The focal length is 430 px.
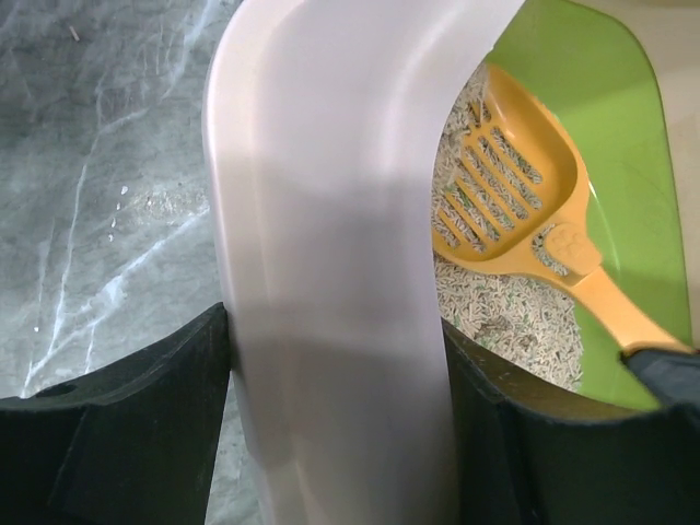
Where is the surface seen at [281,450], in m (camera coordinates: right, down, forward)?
(-0.017, 0.048, 0.110)

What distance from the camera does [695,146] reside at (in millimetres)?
233

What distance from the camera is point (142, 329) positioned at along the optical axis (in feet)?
0.853

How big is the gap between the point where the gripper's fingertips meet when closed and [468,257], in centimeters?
12.1

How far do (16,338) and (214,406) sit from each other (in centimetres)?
19.7

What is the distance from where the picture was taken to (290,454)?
0.361 ft

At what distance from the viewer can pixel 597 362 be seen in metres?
0.310

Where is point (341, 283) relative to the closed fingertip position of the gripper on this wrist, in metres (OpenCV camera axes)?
(0.004, -0.013, -0.049)

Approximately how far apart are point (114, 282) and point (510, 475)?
252mm

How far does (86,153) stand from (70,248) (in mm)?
56

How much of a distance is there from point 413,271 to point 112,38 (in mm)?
255

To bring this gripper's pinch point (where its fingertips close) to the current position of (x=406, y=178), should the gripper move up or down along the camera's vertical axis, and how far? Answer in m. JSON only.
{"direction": "up", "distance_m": 0.037}

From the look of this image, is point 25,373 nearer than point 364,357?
No

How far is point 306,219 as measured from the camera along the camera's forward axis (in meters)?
0.104

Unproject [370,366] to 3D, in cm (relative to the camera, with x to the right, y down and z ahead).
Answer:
(0.5, 2.3, 9.8)

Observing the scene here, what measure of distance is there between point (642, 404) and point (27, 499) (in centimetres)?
34.0

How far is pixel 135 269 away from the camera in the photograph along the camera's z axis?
25.7 cm

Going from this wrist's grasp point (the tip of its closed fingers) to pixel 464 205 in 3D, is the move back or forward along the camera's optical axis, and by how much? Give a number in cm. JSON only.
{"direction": "forward", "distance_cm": 9.4}

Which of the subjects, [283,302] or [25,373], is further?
[25,373]

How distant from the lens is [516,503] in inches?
2.70

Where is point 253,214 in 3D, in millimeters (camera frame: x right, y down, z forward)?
(-24, -13, 108)

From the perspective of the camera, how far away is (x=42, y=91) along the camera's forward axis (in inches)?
9.49

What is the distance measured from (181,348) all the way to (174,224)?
178 mm

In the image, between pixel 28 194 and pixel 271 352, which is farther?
pixel 28 194

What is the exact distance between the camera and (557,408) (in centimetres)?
6.6
